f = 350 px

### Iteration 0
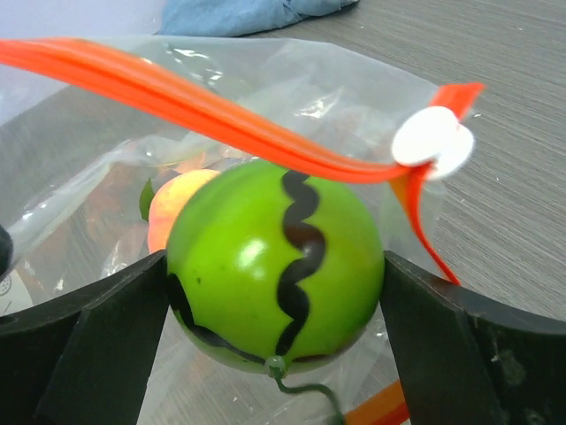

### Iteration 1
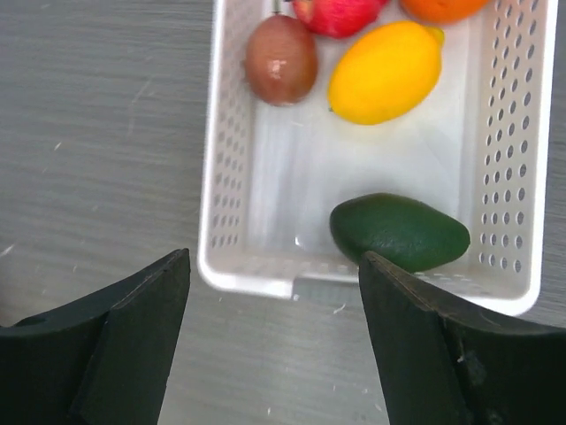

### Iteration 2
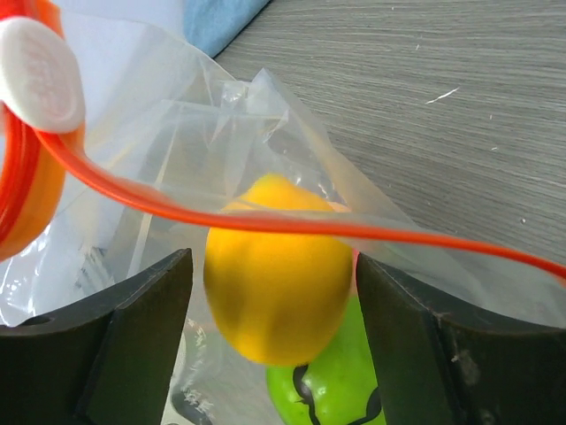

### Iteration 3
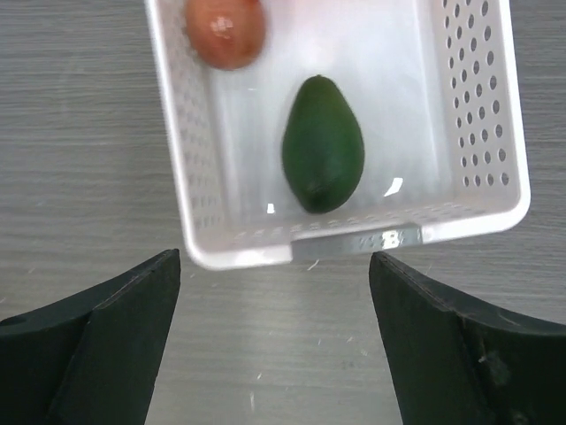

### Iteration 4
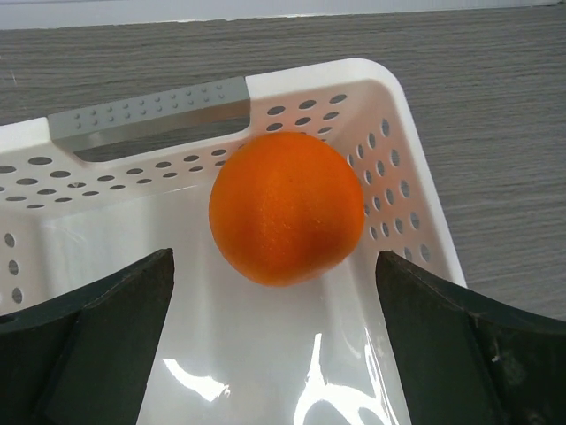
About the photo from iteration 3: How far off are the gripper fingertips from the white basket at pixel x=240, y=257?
70 millimeters.
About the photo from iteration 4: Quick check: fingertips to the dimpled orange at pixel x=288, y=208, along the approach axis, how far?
15 millimeters.
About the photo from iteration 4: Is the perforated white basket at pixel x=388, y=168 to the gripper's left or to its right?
Right.
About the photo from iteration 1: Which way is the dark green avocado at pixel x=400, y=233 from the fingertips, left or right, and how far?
Right 84 millimeters.
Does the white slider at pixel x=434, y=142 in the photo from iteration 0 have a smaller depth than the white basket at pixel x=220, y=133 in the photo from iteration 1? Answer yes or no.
Yes.
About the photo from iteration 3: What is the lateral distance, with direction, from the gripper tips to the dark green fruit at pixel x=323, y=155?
Right 32 millimeters.
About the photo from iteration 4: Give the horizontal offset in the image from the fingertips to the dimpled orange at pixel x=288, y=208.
Right 6 millimeters.
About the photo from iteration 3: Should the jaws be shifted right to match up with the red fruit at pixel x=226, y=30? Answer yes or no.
No.
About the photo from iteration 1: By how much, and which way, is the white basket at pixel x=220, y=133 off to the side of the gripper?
Left 38 millimeters.
